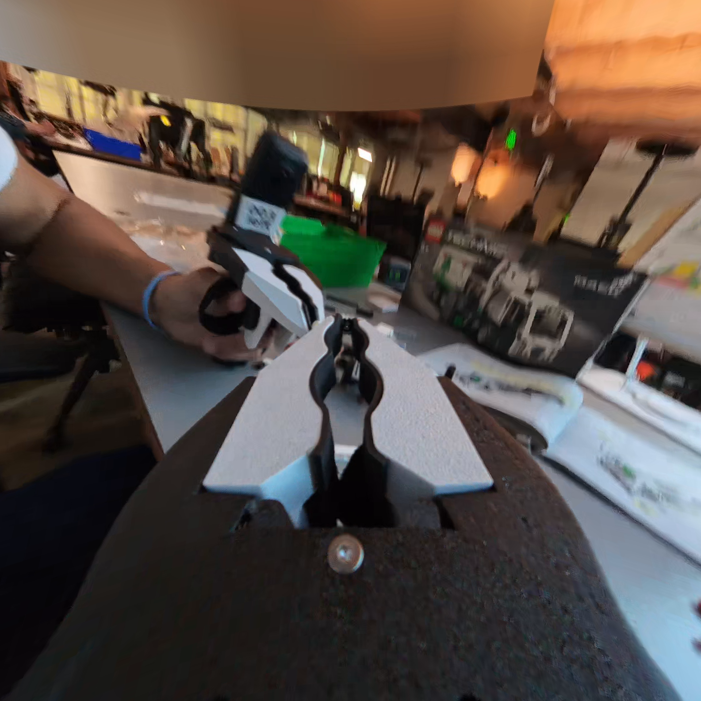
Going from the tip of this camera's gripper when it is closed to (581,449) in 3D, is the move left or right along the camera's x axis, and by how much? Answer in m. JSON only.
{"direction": "right", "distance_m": 0.252}

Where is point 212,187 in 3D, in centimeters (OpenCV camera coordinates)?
(-70.6, -83.5, 150.7)

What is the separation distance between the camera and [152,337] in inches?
12.40

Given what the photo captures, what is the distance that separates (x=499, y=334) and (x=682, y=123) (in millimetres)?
7057

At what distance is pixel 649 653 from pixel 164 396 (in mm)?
361

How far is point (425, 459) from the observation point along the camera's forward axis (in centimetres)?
6.9

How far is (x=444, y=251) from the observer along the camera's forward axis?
57.0cm

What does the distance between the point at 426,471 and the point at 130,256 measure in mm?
388

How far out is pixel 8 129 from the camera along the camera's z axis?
1.270 metres

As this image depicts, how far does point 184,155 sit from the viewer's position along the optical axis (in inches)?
88.43

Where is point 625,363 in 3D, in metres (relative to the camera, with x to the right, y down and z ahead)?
(1.100, 0.052, 1.174)

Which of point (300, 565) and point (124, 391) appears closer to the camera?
point (300, 565)

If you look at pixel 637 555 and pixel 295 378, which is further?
pixel 637 555

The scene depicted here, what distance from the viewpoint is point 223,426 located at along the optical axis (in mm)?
78

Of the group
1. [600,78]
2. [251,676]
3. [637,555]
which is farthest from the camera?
[600,78]

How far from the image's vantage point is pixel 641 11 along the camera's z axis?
9.959 ft

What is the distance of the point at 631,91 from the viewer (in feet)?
14.512

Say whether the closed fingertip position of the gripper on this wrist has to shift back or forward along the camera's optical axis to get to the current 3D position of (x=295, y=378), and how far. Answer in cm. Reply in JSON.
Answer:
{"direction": "back", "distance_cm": 5.8}

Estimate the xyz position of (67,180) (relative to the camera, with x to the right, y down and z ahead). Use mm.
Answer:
(-746, -449, 776)

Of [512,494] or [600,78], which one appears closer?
[512,494]

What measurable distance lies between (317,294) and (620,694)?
215mm

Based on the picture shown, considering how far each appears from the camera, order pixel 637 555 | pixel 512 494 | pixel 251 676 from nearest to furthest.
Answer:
pixel 251 676 < pixel 512 494 < pixel 637 555

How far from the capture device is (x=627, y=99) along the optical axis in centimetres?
452.6

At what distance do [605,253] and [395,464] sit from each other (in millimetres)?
1489

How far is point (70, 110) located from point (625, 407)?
5.853 m

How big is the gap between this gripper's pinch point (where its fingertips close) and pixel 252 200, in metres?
0.176

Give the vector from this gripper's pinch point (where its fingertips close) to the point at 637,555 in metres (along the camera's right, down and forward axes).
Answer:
(0.219, 0.171, 0.071)
